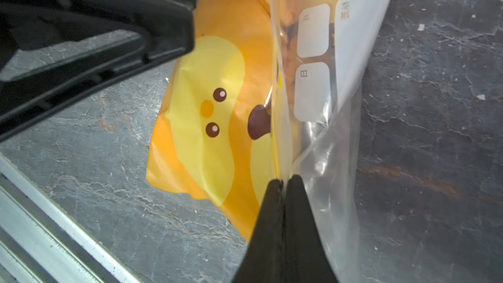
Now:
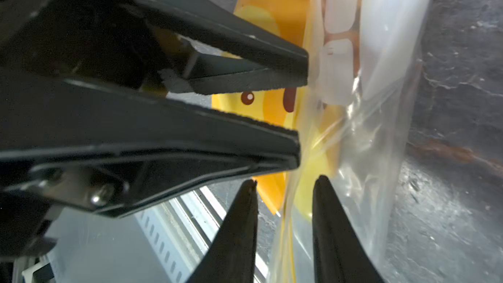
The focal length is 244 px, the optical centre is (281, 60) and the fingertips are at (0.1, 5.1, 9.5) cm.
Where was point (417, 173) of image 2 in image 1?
[364, 194]
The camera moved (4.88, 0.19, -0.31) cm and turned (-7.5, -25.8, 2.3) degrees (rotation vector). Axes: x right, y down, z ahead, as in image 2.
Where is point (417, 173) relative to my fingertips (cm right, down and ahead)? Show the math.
Match in image 1: (364, 194)
Lens distortion: small
With the camera's turn undone = (364, 194) rotated by (7.5, 25.8, -2.3) degrees = (515, 183)
Disparity in x = 515 - 417 = 98 px
Pixels from centre = 515 - 281 = 234 px
Depth = (focal length * move right - pixels from centre * move ahead) / disparity = (244 * 4.88 - 234 * (-0.31)) / 98 = (1190.72 - (-72.54)) / 98 = 1263.26 / 98 = 12.9 cm
Right of the camera ~ 7.2 cm
Down from the camera ~ 5.6 cm
Offset = (right, down, depth) - fingertips = (7.2, 5.6, 12.9) - (0.1, 5.1, 9.5) = (7.1, 0.5, 3.4) cm
Is that point where the fingertips would close? no
